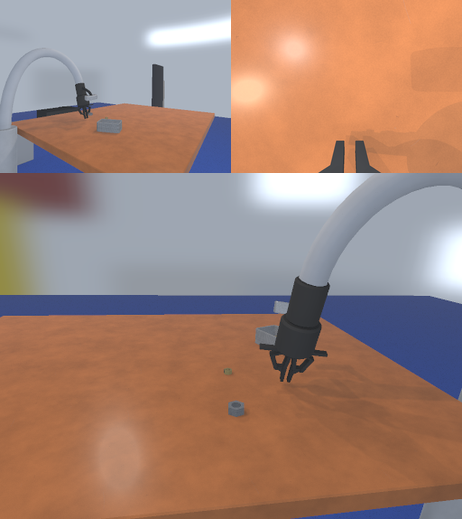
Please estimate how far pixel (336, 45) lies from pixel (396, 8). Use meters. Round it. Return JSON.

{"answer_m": 0.05}

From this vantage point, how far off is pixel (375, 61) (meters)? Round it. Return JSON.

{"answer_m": 0.12}

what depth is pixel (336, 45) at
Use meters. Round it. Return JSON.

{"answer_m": 0.12}

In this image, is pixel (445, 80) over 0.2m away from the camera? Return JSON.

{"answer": false}

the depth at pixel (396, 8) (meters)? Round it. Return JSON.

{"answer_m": 0.11}

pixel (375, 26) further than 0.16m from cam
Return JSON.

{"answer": false}

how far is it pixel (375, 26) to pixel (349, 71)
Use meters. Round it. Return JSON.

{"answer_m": 0.03}

